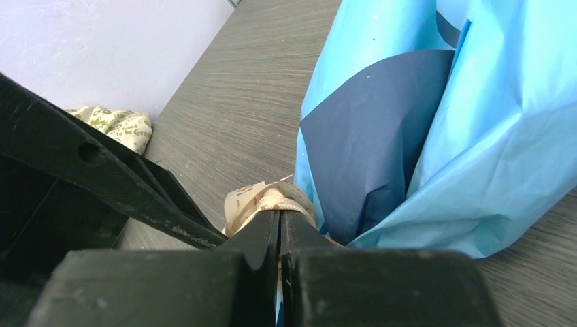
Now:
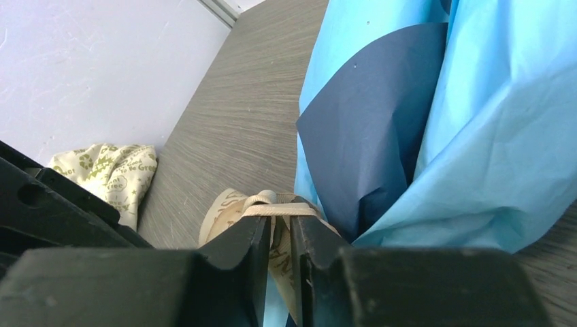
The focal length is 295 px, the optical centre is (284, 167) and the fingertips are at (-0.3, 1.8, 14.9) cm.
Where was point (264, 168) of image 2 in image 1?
[276, 134]
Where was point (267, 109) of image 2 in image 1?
[278, 81]
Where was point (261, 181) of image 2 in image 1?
[273, 145]
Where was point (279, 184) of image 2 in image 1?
[292, 147]
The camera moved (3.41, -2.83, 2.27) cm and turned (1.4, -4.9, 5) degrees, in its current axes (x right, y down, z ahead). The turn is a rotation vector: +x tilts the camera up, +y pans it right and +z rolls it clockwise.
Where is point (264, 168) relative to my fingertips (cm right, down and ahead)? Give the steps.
Match in image 1: (276, 134)
Lens distortion: small
With the camera's turn undone = (276, 134) rotated by (-1.4, 4.9, -5) degrees = (299, 141)
Shift in x = 299 - 264 = 35 px
Pixels from centre = 299 - 284 = 15 px
Depth = (focal length × move right - pixels from centre × move ahead) / shift = (295 × 3.41 - 15 × 2.27) / 35 = (1005.95 - 34.05) / 35 = 971.9 / 35 = 27.8 cm
Right of the camera = (x - centre x) × depth / focal length = (264 - 284) × 27.8 / 295 = -1.9 cm
Down from the camera = (y - centre y) × depth / focal length = (168 - 167) × 27.8 / 295 = 0.1 cm
From the fingertips = (right, down, depth) - fingertips = (-1.9, 0.1, 27.8) - (-0.3, 1.8, 14.9) = (-1.6, -1.7, 12.9) cm
Between the fingers? no
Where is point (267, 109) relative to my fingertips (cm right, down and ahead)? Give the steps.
Match in image 1: (278, 81)
Lens distortion: small
With the camera's turn undone = (278, 81) rotated by (-1.4, 4.9, -5) degrees = (296, 88)
Shift in x = 296 - 267 = 29 px
Pixels from centre = 296 - 284 = 12 px
Depth = (focal length × move right - pixels from centre × move ahead) / shift = (295 × 3.41 - 12 × 2.27) / 29 = (1005.95 - 27.24) / 29 = 978.71 / 29 = 33.7 cm
Right of the camera ≈ -2.1 cm
Down from the camera ≈ -6.6 cm
From the fingertips = (right, down, depth) - fingertips = (-2.1, -6.6, 33.7) - (-0.3, 1.8, 14.9) = (-1.8, -8.4, 18.8) cm
Between the fingers? no
